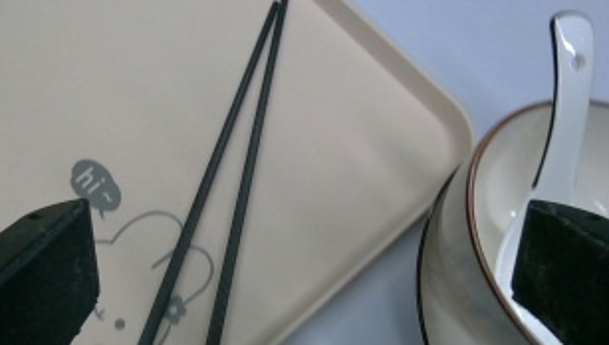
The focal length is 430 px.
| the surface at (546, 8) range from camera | 32cm |
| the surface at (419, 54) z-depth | 28cm |
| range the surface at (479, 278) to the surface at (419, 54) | 17cm |
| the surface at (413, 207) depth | 23cm |
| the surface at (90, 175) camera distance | 20cm |
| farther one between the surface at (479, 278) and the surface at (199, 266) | the surface at (199, 266) |
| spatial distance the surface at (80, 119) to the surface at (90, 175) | 3cm |
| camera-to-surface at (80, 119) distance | 22cm |
